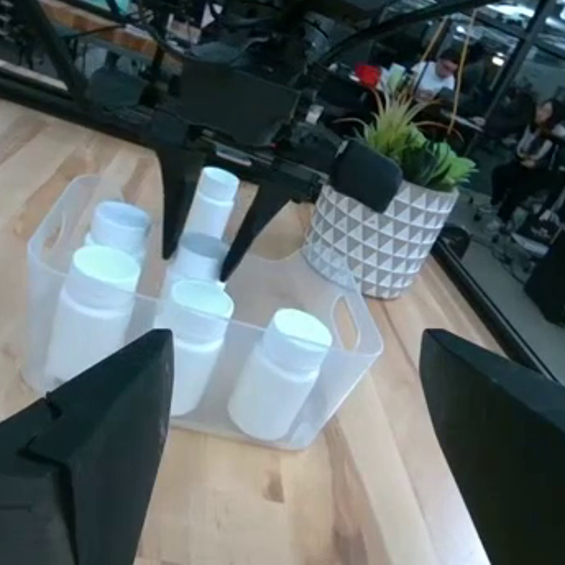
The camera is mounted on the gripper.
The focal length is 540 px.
How close are the fingertips to the potted plant located at [385, 242], distance-wise, in millimeters?
about 435 mm
How far should I advance the hand so its fingertips are level with the cap located at [101, 284], in millimeters?
about 142 mm
Tell me the sideways offset of the cap located at [101, 284] relative to the end effector. I need it in millimeters.
left by 86 mm
